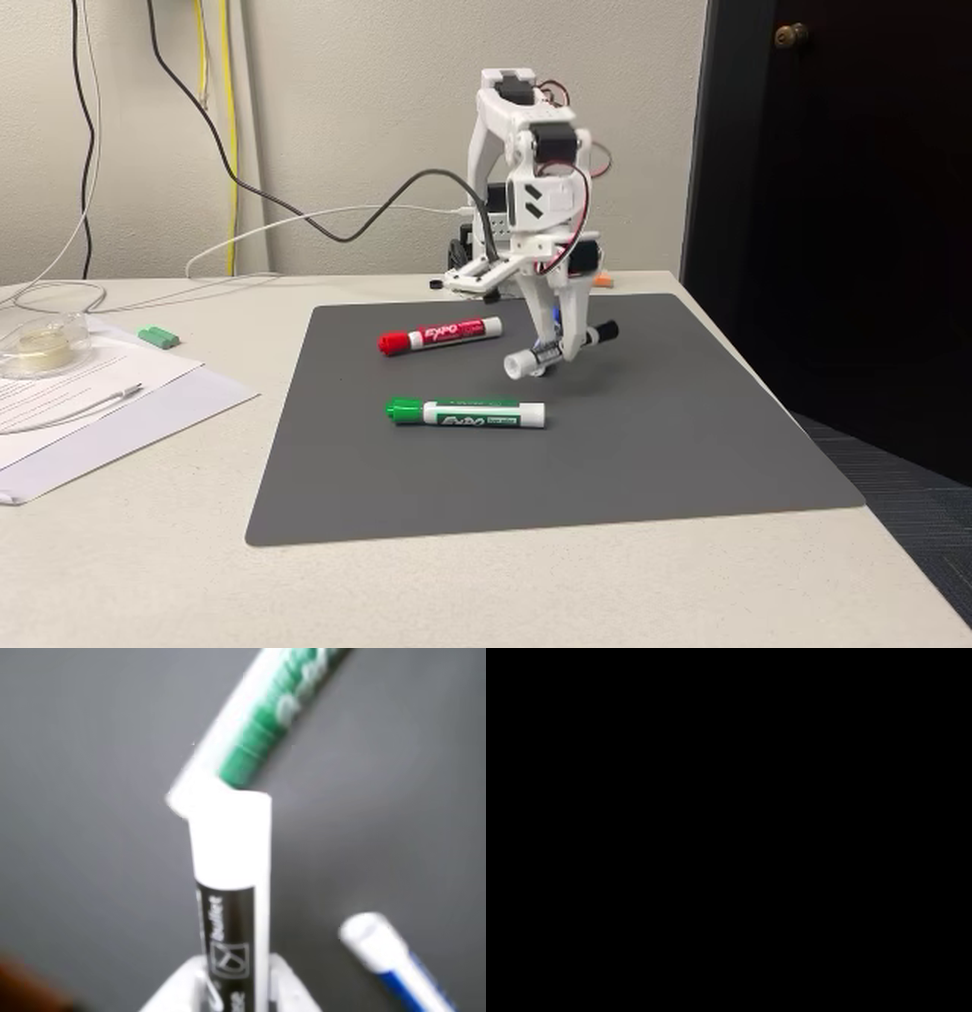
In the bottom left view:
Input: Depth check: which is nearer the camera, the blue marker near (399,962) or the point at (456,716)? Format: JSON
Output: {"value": "point at (456,716)"}
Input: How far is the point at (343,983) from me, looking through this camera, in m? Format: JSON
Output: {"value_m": 0.151}
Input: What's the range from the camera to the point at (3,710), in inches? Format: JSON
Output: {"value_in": 5.6}
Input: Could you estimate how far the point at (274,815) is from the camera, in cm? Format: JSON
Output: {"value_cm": 12.7}
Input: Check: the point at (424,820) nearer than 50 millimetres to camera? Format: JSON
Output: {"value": false}
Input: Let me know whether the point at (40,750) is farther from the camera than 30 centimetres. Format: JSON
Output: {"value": false}
